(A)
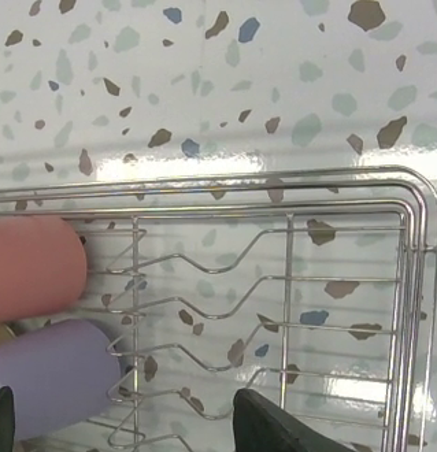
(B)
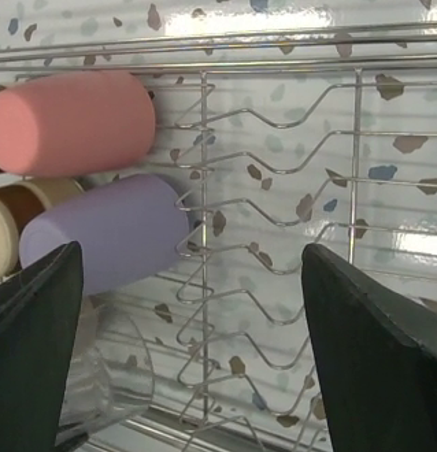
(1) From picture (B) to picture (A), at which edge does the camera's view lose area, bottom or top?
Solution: bottom
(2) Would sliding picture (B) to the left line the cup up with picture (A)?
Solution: yes
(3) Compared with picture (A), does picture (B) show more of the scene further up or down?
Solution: down
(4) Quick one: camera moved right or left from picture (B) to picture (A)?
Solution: right
